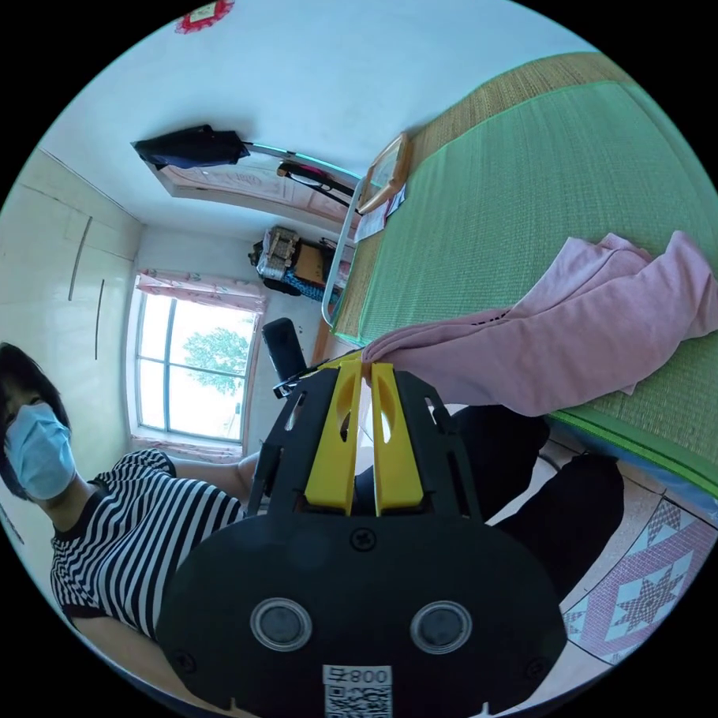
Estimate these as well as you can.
Q: What's the depth of the surface at (219, 424) in this frame?
1: 6 ft
2: 12 ft
A: 2: 12 ft
Q: How far is the surface at (261, 252) from me, looking through this camera?
1: 4 ft
2: 8 ft
3: 16 ft
A: 2: 8 ft
Q: Which one's nearer, the surface at (185, 252) or the surface at (394, 187)?
1: the surface at (394, 187)
2: the surface at (185, 252)
A: 1: the surface at (394, 187)
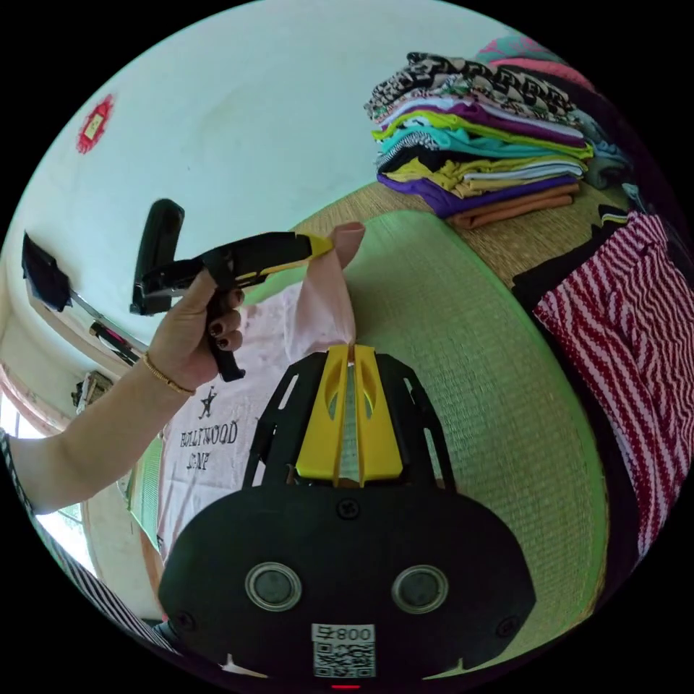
Q: What's the depth of the surface at (315, 219) in this frame?
1: 1 ft
2: 5 ft
3: 3 ft
4: 2 ft
A: 4: 2 ft
Q: Which one's nearer, the surface at (489, 360) or the surface at (211, 389)?
1: the surface at (211, 389)
2: the surface at (489, 360)
A: 2: the surface at (489, 360)
